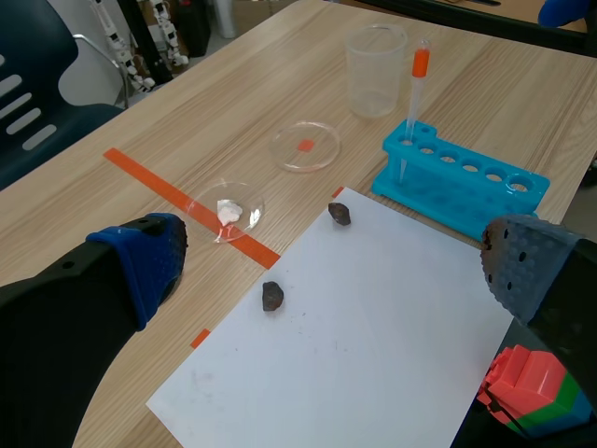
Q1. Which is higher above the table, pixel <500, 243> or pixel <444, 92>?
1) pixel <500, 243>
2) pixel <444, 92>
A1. 1)

